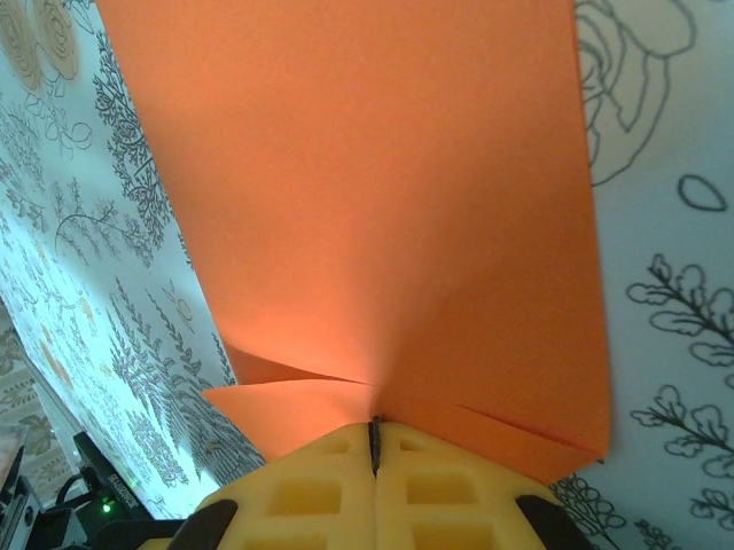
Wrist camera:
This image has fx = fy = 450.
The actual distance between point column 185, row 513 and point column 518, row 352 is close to 0.263 meters.
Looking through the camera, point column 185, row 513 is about 0.255 meters away.
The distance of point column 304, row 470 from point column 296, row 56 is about 0.065 meters.
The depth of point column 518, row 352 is 0.063 meters.
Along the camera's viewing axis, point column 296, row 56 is 0.068 meters out.
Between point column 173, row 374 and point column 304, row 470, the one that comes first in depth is point column 304, row 470.
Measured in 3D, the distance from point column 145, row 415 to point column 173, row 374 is 0.079 meters.
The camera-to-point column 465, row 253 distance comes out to 0.063 meters.
